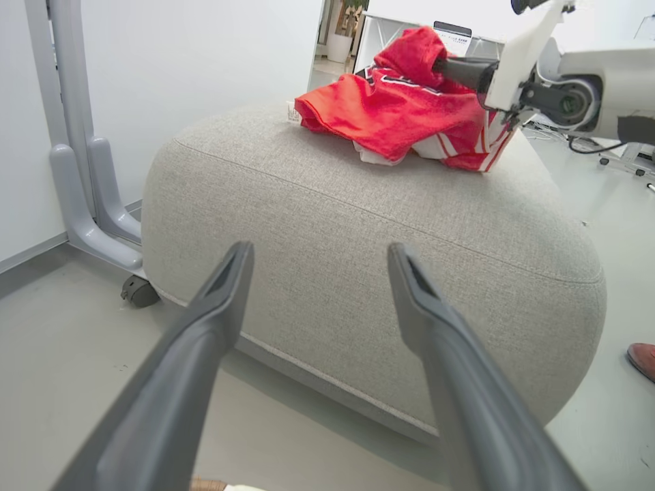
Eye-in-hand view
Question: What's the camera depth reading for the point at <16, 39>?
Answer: 37.8 cm

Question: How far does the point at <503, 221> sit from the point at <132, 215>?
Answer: 62.9 cm

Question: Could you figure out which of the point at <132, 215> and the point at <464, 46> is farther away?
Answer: the point at <464, 46>

